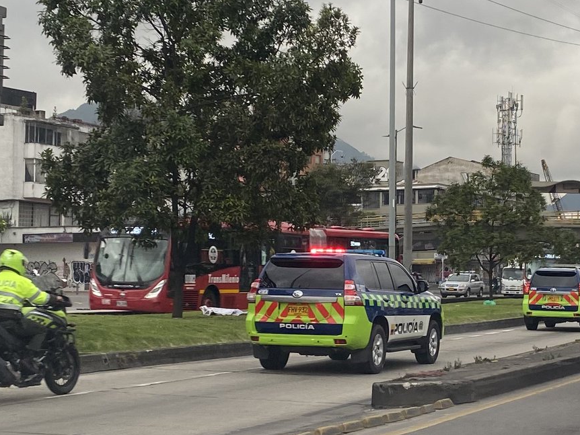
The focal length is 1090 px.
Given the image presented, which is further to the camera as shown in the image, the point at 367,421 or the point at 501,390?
the point at 501,390

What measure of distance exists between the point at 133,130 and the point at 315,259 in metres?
9.41

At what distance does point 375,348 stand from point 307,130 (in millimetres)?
8878

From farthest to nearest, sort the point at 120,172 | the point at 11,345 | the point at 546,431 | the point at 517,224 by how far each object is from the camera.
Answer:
the point at 517,224 → the point at 120,172 → the point at 11,345 → the point at 546,431

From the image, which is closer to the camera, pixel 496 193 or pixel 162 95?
pixel 162 95

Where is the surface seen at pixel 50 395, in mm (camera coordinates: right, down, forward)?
(-3066, 2278, 14024)

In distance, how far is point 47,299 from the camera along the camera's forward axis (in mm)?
13422

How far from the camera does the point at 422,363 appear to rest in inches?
756

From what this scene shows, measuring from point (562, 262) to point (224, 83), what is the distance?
39329mm

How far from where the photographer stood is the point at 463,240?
52231 millimetres

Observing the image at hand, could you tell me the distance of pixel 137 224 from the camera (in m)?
25.9

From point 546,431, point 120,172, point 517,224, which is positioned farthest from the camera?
point 517,224

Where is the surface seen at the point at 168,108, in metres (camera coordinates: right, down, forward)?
(-2.70, -2.43, 24.26)

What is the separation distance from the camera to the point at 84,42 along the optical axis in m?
24.2

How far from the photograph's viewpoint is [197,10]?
25071 millimetres

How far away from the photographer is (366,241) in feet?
154

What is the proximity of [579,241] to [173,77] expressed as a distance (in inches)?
1781

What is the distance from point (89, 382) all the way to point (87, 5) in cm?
1226

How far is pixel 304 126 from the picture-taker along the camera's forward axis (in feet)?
81.7

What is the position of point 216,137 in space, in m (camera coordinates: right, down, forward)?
(-1.70, -1.86, 25.37)

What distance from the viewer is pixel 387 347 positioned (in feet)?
58.4

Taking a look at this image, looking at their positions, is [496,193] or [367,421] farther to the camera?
[496,193]

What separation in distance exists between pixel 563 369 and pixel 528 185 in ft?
120
